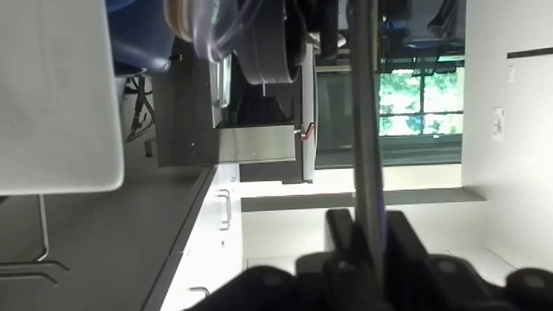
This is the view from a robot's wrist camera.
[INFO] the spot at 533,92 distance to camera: 451.2 centimetres
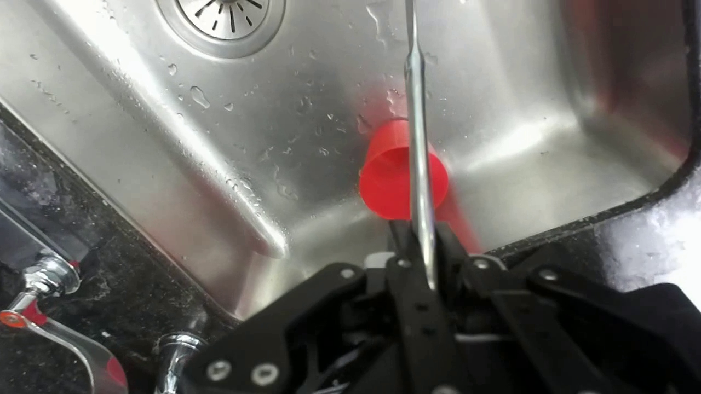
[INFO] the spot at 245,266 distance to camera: 43.4 centimetres
